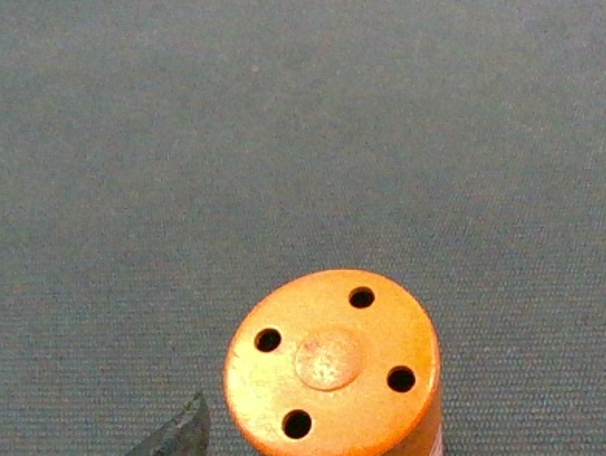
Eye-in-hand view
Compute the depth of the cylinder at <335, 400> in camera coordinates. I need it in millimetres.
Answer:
~120 millimetres
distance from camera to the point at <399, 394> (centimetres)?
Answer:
~11.9 centimetres
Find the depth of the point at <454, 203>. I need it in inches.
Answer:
~10.3 inches
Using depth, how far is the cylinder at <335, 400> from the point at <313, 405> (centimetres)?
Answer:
~0.4 centimetres
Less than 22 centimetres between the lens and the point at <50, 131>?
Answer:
no
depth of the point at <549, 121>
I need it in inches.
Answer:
~11.3 inches
